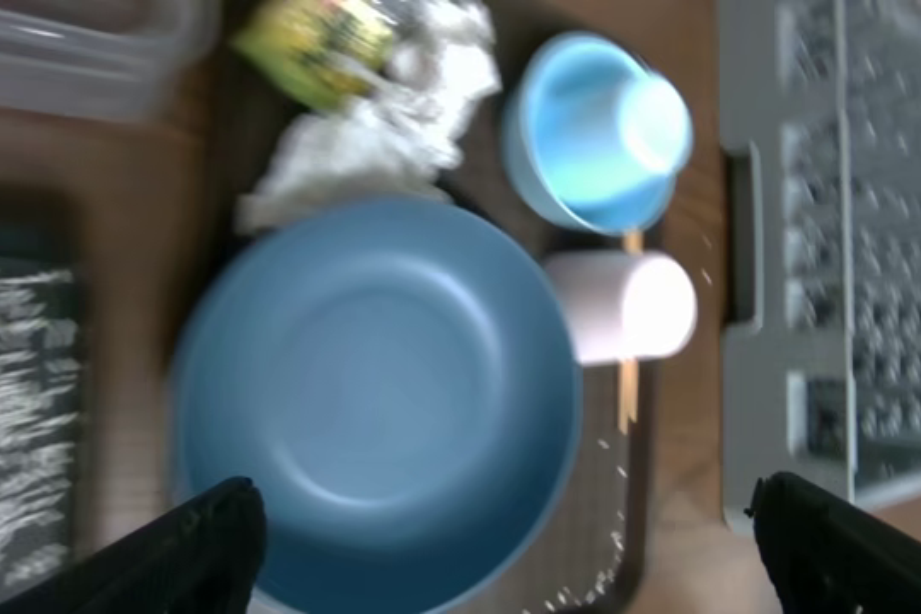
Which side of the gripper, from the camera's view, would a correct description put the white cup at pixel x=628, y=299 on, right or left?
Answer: right
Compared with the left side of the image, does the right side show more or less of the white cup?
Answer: more
